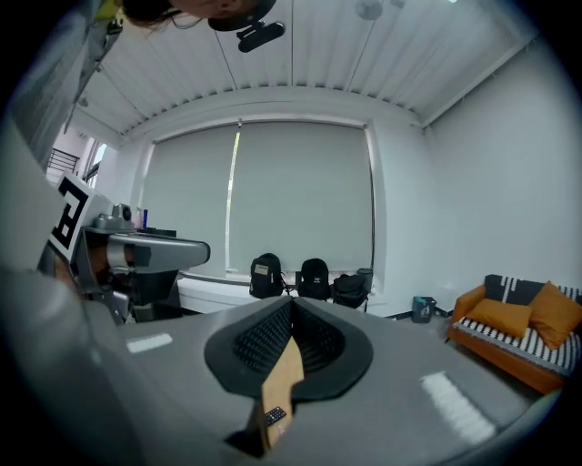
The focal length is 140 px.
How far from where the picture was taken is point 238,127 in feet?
5.051

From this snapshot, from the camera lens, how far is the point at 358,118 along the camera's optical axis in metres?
1.440

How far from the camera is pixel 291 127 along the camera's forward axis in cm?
154.0

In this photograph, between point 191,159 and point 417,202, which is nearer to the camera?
point 417,202

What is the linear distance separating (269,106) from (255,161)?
758 millimetres

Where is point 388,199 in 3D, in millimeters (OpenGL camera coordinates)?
(1057, 350, -1341)

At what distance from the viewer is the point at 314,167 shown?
1555 mm

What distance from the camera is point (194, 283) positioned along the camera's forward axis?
4.730ft

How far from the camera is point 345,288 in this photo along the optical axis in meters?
1.260

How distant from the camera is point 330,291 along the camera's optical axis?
4.403ft

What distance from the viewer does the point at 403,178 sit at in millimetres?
1346

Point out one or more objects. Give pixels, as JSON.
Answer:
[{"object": "remote", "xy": [274, 416]}]

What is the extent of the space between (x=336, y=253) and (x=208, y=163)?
2002 mm

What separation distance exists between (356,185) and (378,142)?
2.048ft

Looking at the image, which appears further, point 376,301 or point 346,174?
point 346,174

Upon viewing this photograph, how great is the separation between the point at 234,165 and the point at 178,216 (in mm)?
1010

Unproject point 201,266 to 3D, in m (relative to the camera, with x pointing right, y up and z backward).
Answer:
(-1.165, -0.442, -1.511)
